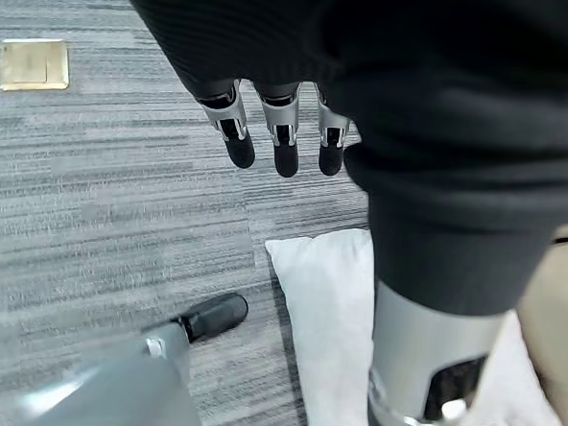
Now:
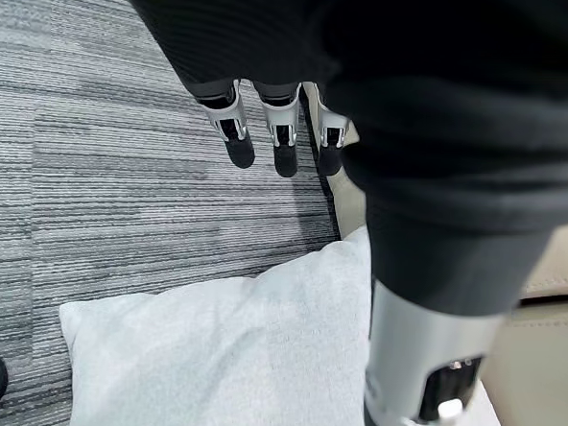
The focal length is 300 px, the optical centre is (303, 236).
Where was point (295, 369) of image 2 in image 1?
hidden
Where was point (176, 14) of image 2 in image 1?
on the gripper
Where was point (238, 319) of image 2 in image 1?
[360, 251]
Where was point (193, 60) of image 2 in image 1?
on the gripper
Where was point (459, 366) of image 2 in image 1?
on the gripper
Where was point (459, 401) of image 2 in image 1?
on the gripper
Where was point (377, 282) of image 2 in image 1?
on the gripper
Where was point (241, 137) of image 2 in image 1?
on the gripper
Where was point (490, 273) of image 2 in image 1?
on the gripper
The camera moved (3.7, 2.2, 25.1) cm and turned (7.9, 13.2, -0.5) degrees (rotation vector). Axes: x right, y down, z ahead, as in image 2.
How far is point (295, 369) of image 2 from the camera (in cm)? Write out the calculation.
Same point in image 1: hidden, so can't triangulate
Depth ≈ 24.5 cm
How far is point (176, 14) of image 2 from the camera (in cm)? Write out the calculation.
Same point in image 1: it moves with the camera, so can't triangulate
Depth ≈ 6.6 cm
